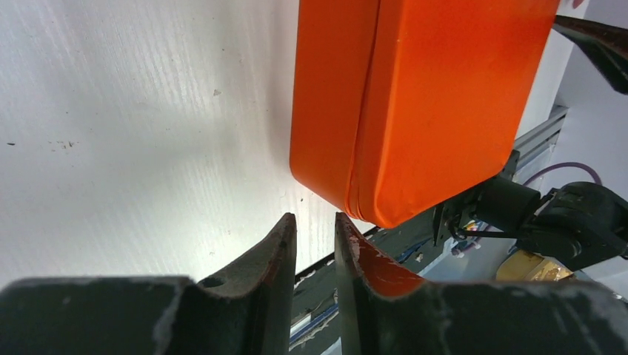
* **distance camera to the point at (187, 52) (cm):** 14.0
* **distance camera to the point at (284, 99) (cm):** 18.2
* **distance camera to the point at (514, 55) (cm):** 20.6
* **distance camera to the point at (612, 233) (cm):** 30.8
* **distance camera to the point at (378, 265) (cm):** 8.5
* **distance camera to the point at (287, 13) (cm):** 16.3
